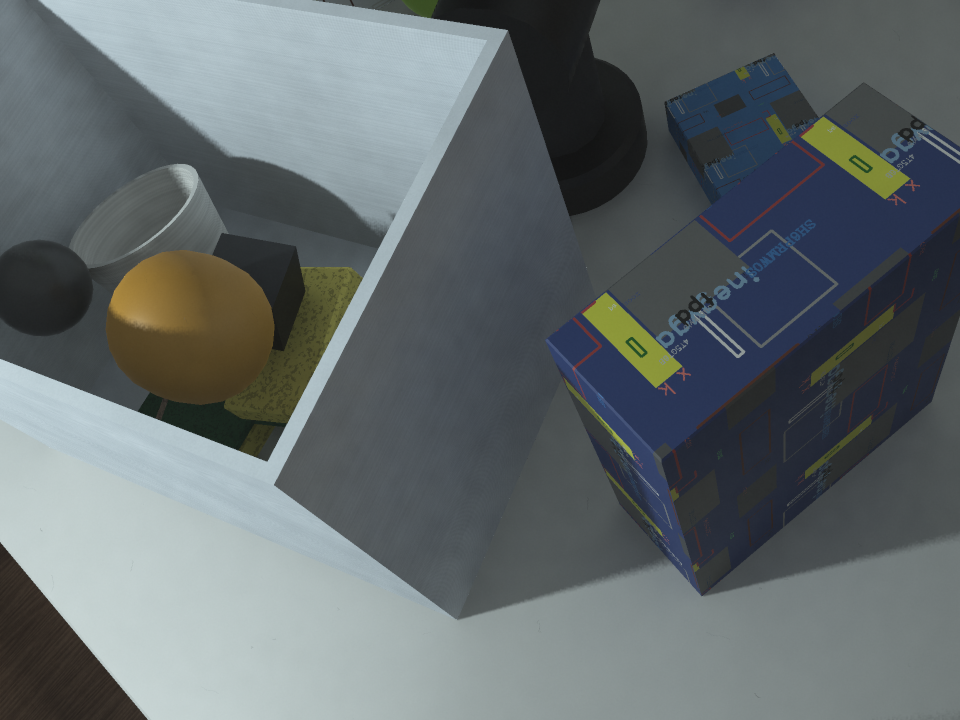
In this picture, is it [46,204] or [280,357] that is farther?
[46,204]

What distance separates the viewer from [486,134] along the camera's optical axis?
405 millimetres

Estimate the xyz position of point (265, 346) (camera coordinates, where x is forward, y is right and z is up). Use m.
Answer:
(0.465, -0.099, 0.006)

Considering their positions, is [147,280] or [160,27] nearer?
[147,280]

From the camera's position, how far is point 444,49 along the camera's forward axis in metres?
0.416

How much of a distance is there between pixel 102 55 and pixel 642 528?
390 millimetres

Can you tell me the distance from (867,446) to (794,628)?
0.095m

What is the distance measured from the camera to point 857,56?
2.012 ft

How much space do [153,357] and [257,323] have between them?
0.048 m

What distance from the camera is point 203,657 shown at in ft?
1.819

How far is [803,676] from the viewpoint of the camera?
0.471 meters

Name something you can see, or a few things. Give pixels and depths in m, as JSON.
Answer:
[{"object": "ball", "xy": [43, 288], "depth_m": 0.503}]

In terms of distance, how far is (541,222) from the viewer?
1.581 feet

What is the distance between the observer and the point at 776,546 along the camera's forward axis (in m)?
0.500

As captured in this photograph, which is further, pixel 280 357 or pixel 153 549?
pixel 153 549

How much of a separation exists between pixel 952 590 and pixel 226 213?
49.8 cm

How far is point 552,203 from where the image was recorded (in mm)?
488

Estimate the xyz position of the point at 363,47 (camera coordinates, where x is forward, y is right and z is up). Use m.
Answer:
(0.440, -0.051, 0.137)
